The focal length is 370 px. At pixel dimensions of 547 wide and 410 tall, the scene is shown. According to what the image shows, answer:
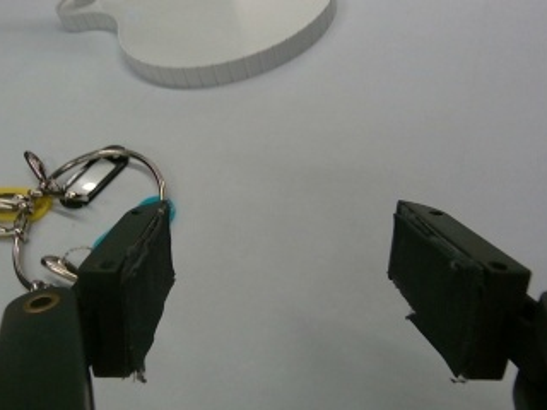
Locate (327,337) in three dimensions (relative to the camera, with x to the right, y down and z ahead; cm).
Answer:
(2.0, 5.1, 14.5)

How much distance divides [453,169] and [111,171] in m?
0.181

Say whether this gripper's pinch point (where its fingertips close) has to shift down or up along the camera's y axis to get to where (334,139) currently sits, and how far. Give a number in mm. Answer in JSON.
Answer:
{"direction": "up", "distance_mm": 42}

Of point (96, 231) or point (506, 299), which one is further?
point (96, 231)

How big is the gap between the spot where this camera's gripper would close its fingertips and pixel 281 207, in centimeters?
6.9

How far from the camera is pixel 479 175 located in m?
0.177

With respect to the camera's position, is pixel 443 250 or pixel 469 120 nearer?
pixel 443 250

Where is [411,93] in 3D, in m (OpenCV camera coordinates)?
(0.077, -0.063, 0.214)

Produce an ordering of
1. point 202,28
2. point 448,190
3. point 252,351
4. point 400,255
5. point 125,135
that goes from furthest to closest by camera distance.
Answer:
point 202,28 > point 125,135 > point 448,190 > point 252,351 > point 400,255

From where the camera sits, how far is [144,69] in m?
0.256

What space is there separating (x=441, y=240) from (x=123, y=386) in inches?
5.13

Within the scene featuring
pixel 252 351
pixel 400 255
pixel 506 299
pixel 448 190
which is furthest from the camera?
pixel 448 190

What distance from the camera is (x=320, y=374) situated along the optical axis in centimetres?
13.7

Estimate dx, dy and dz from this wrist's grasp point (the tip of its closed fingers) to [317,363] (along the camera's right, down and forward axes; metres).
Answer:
(0.015, 0.053, 0.027)

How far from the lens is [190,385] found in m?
0.141

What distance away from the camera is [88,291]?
0.065 meters

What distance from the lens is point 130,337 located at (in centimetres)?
6.8

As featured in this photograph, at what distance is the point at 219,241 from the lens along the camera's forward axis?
17.6 centimetres

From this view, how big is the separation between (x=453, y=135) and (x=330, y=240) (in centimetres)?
8.6

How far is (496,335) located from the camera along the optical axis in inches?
2.87

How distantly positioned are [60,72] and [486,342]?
1.083ft

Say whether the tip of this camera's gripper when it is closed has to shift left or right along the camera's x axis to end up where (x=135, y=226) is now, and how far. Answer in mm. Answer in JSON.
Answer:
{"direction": "left", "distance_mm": 33}

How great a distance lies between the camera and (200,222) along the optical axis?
183 millimetres

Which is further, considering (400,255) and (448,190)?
(448,190)

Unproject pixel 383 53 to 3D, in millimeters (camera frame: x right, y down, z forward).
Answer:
(69, -95, 237)

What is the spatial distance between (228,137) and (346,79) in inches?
3.18

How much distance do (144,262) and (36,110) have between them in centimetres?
25.2
